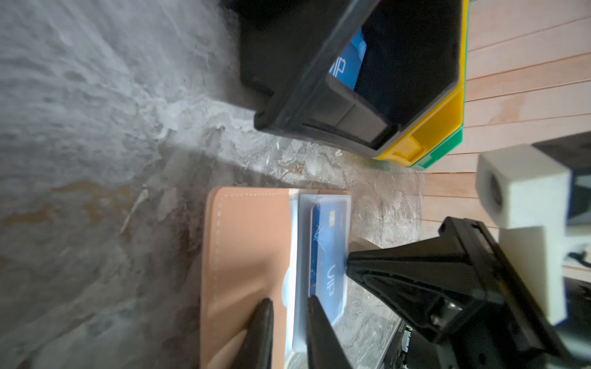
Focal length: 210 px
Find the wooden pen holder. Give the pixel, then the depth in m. I can't answer that: there isn't a wooden pen holder in the photo.
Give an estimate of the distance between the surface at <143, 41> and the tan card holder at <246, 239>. 0.075 meters.
